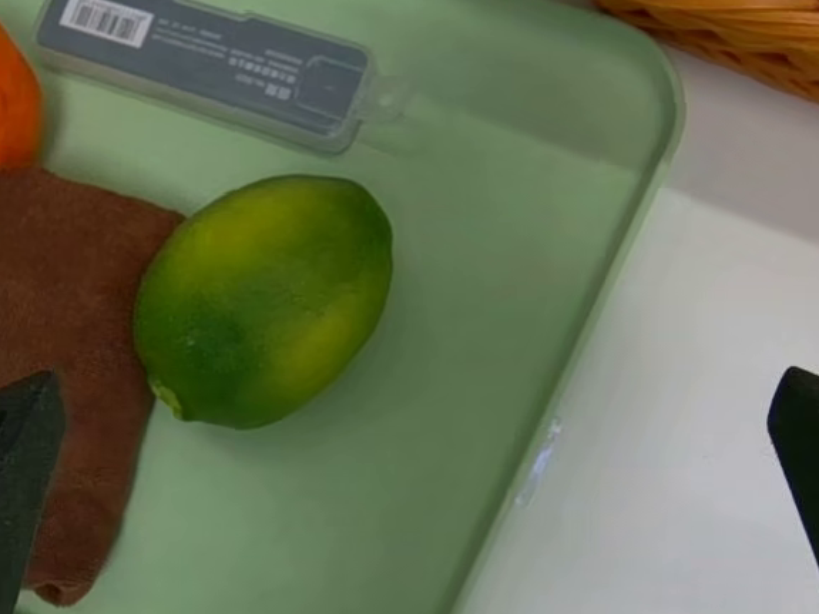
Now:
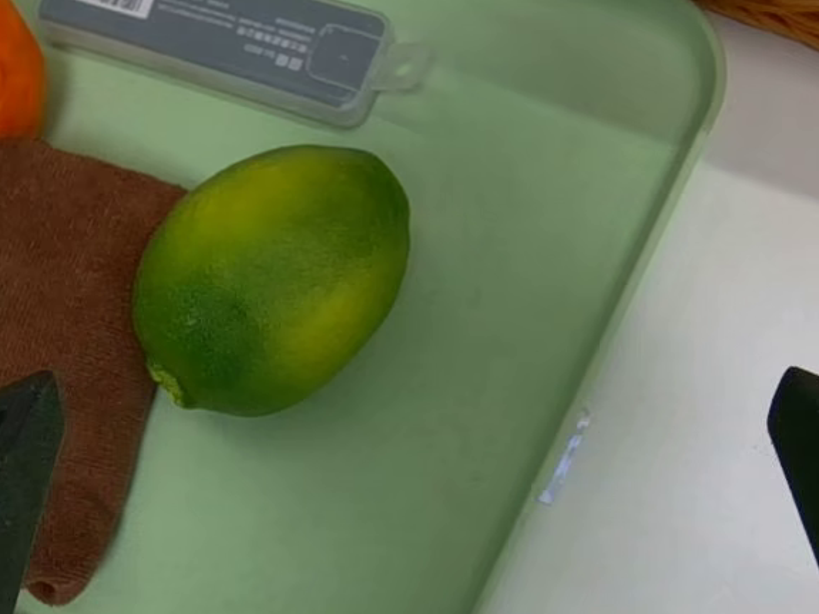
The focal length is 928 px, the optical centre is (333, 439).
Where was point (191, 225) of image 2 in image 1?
[190, 253]
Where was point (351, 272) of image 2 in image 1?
[338, 297]
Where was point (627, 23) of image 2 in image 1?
[594, 58]
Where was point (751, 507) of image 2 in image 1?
[707, 510]
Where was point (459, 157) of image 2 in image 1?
[437, 182]
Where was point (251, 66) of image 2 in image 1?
[241, 95]
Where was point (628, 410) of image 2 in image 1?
[595, 421]
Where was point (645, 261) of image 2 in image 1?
[611, 282]
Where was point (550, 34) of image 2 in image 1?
[522, 67]
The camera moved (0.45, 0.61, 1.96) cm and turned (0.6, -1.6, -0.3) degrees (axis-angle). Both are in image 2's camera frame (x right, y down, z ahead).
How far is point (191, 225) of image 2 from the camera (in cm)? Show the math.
Same point in image 1: (190, 253)
Lens distortion: small
Corrected for the turn = (190, 253) rotated by (-0.6, 1.6, 0.3) degrees = (218, 263)
Shift in y = 263 - 225 = 38 px
Pixels from centre = 263 - 439 = -176 px
Depth = (focal length * move down - pixels from centre * move ahead) / shift = (928 * 0.61 - (-176) * 1.96) / 38 = (566.08 - (-344.96)) / 38 = 911.04 / 38 = 24.0 cm
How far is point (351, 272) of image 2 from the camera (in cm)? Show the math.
Same point in image 1: (338, 297)
Lens distortion: small
Corrected for the turn = (338, 297) rotated by (-0.6, 1.6, 0.3) degrees = (365, 307)
Shift in y = 307 - 272 = 35 px
Pixels from centre = 307 - 439 = -132 px
Depth = (focal length * move down - pixels from centre * move ahead) / shift = (928 * 0.61 - (-132) * 1.96) / 35 = (566.08 - (-258.72)) / 35 = 824.8 / 35 = 23.6 cm
